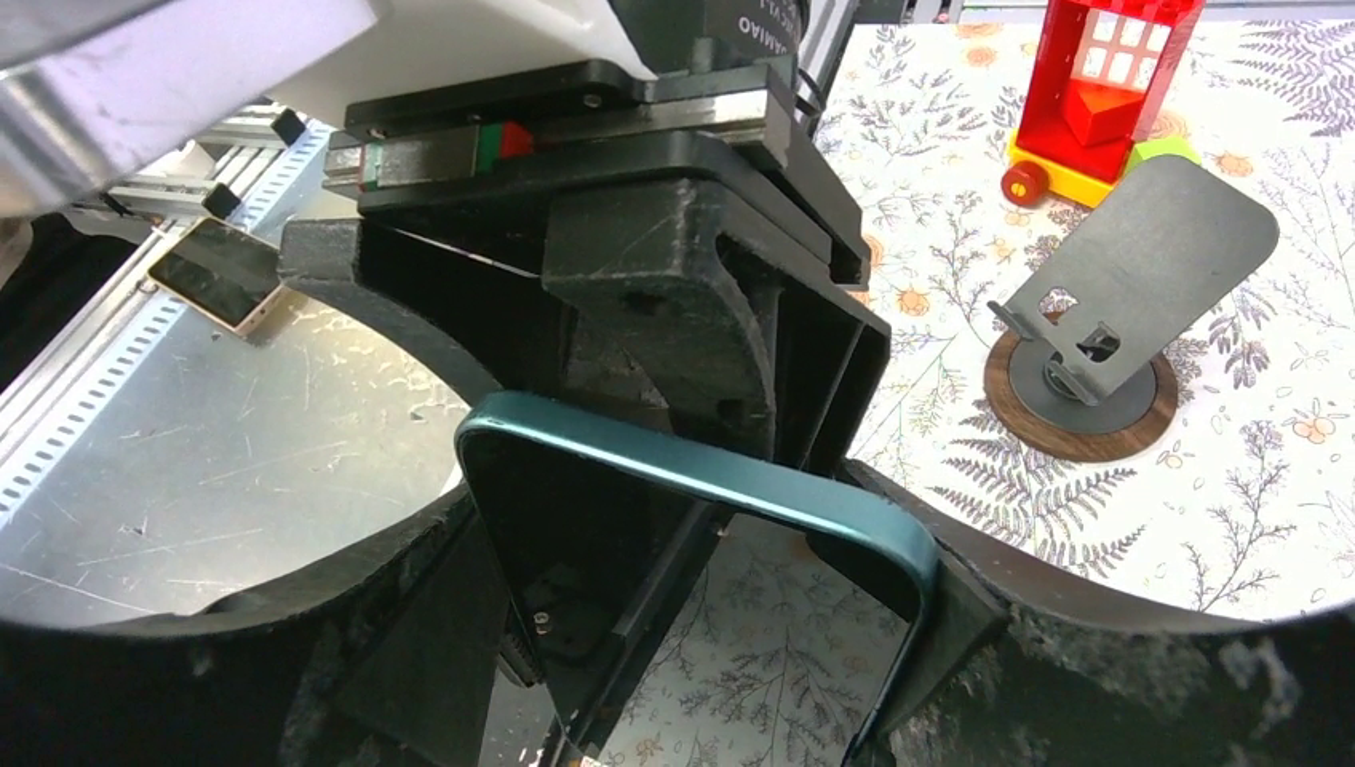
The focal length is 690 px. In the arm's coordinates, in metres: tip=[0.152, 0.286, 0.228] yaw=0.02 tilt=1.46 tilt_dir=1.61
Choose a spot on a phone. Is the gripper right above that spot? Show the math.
Phone: pixel (802, 502)
Where the gripper would land: (680, 476)
Offset right in the picture ~ 0.027 m
Offset up in the picture ~ -0.031 m
Picture right, in the arm's axes = (cos(yaw), sin(yaw)) = (cos(0.02), sin(0.02)) = (1.000, 0.020)
Picture up, in the arm's axes = (-sin(yaw), cos(yaw)) = (-0.020, 1.000)
Move = offset right * picture right + offset up * picture up = 0.027 * (1.000, 0.020) + (-0.031) * (-0.020, 1.000) = (0.028, -0.030) m
Target = tip + move = (0.152, 0.286) + (0.028, -0.030) = (0.180, 0.256) m
Distance to move = sqrt(0.028**2 + (-0.030)**2) = 0.041 m
Lined up (within 0.02 m)? 0.041 >= 0.02, so no
